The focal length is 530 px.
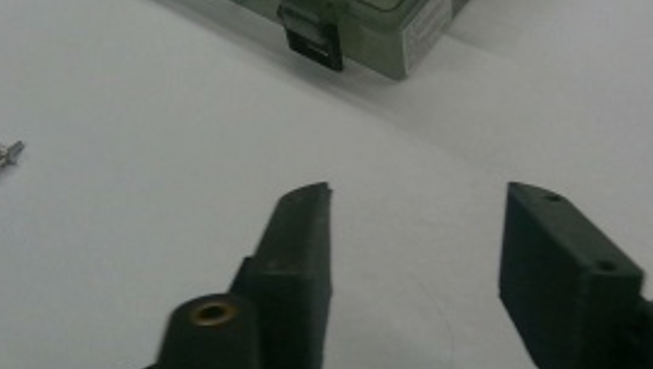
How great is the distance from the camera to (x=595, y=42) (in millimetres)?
213

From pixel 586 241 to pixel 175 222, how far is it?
0.553 ft

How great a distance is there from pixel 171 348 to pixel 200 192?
0.158m

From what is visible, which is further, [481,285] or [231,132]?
[231,132]

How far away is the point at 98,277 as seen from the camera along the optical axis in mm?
209

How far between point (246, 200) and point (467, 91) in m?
0.100

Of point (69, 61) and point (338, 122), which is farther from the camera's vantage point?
point (69, 61)

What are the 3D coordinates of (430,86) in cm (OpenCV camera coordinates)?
(4.4, -4.1, 21.9)

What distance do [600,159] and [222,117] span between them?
154 millimetres

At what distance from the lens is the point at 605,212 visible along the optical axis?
7.03 inches

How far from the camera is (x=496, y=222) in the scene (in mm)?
186

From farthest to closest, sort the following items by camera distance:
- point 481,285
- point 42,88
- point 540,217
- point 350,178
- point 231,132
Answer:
1. point 42,88
2. point 231,132
3. point 350,178
4. point 481,285
5. point 540,217

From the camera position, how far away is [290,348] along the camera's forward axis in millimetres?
75

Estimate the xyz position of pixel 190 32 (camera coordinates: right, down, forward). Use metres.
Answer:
(-0.065, -0.073, 0.261)

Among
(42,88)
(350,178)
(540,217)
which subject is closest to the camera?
(540,217)

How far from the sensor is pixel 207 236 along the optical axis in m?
0.207

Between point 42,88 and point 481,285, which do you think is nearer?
point 481,285

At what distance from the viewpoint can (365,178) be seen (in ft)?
0.673

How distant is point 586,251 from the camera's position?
0.074m

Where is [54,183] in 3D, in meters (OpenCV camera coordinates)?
(-0.116, 0.000, 0.235)

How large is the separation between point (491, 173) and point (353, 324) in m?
0.076

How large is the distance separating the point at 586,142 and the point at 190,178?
0.515 feet

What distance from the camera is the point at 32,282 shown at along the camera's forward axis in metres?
0.214
